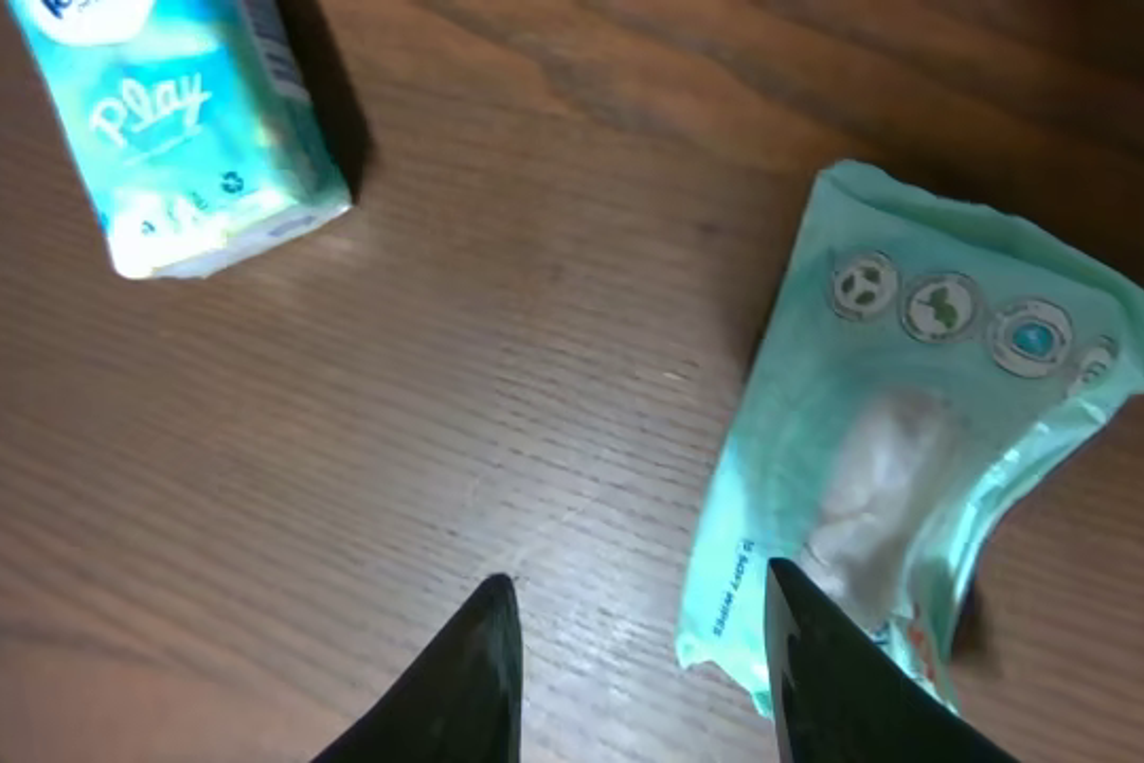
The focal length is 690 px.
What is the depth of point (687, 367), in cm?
16.4
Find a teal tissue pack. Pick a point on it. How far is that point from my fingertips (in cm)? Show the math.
Where the fingertips would meet: pixel (623, 630), depth ≈ 9.5 cm
Teal tissue pack: pixel (187, 128), depth ≈ 15.0 cm
Forward = object depth - fingertip depth = 15.0 - 9.5 = 5.5 cm
Right of the fingertips ≈ -9.6 cm
Down from the fingertips ≈ -9.0 cm
Distance = sqrt(forward^2 + right^2 + down^2) = sqrt(5.5^2 + (-9.6)^2 + (-9.0)^2) = 14.3 cm
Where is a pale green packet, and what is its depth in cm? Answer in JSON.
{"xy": [907, 465], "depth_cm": 12.4}
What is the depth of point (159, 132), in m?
0.151
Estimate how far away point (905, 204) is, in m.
0.135
